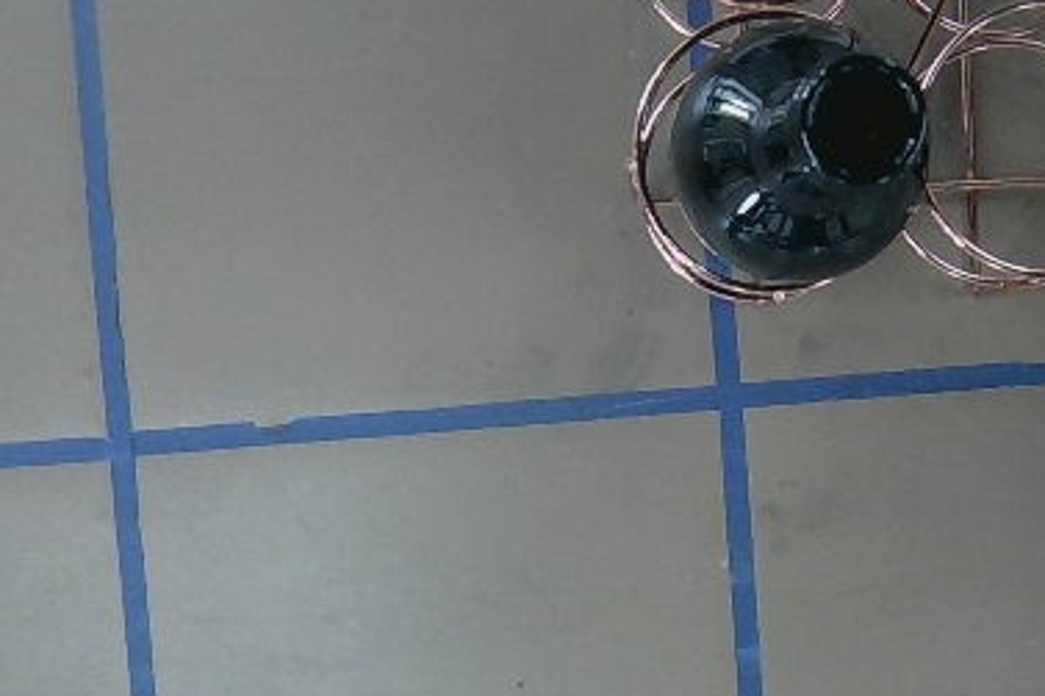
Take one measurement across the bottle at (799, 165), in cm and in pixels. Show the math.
Physical span ≈ 6.9 cm
Opposite edges: (799, 23), (799, 278)
Span in the image = 278 − 23 = 255 px
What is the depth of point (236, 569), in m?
0.52
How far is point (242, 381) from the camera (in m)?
0.52
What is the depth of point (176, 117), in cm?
51.2
